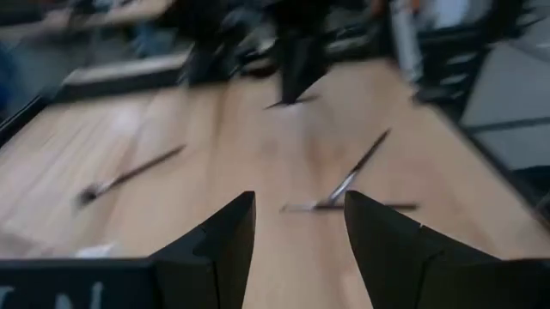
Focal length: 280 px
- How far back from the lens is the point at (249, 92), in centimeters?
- approx. 52.0 centimeters
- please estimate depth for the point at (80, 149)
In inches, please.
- approx. 17.5 inches
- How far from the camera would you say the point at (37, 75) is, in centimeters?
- approx. 245.0 centimeters
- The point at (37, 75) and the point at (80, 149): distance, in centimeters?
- approx. 279.8 centimeters
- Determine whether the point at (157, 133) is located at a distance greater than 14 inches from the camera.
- yes
